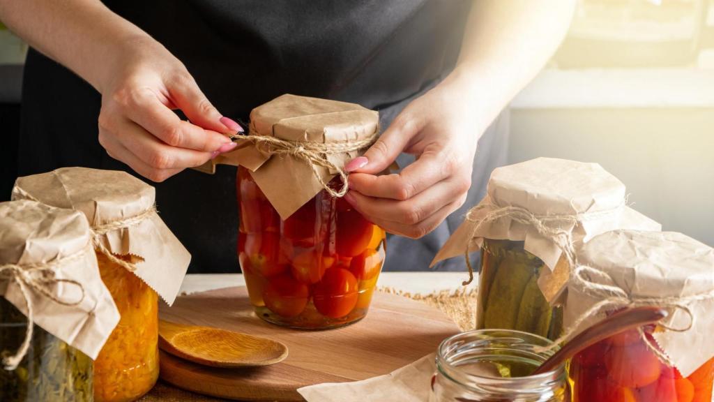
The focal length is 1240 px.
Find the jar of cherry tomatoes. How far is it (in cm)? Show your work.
Location: (304, 212)
Edges: (295, 96), (313, 328)
Span in the image = sqrt((313 - 295)**2 + (328 - 96)**2) = 233 px
Actual span ~ 14.9 cm
Distance = focal length * actual span / span in the image = 1240 * 14.9 / 233 = 79.3 cm
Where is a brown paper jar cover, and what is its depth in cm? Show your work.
Location: (111, 209)
Edges: (49, 172), (185, 270)
Span in the image = sqrt((185 - 49)**2 + (270 - 172)**2) = 168 px
Actual span ~ 9.8 cm
Distance = focal length * actual span / span in the image = 1240 * 9.8 / 168 = 72.3 cm
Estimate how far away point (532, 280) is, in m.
0.738
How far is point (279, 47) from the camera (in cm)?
95.5
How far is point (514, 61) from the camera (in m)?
0.916
